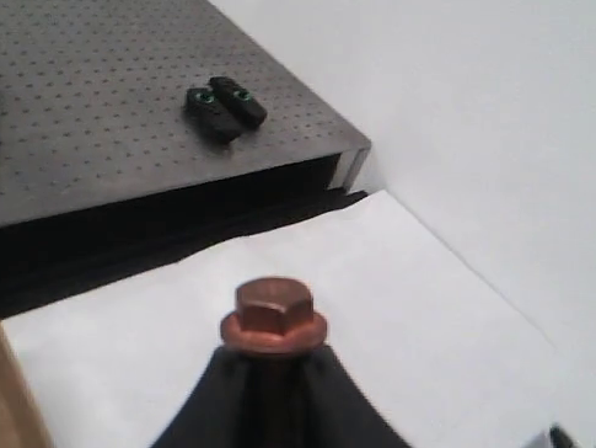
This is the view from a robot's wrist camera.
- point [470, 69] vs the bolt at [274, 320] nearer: the bolt at [274, 320]
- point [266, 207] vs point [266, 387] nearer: point [266, 387]
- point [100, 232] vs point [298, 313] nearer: point [298, 313]
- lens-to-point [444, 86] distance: 817mm
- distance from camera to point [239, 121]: 803mm
